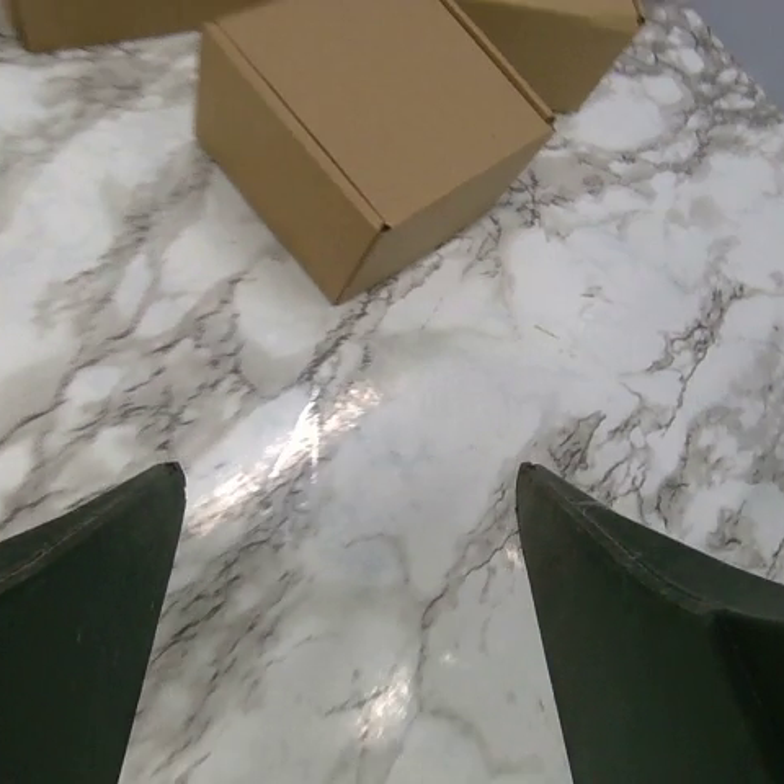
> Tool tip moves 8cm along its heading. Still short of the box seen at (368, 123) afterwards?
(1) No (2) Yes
(2) Yes
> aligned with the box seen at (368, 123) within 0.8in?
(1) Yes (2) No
(1) Yes
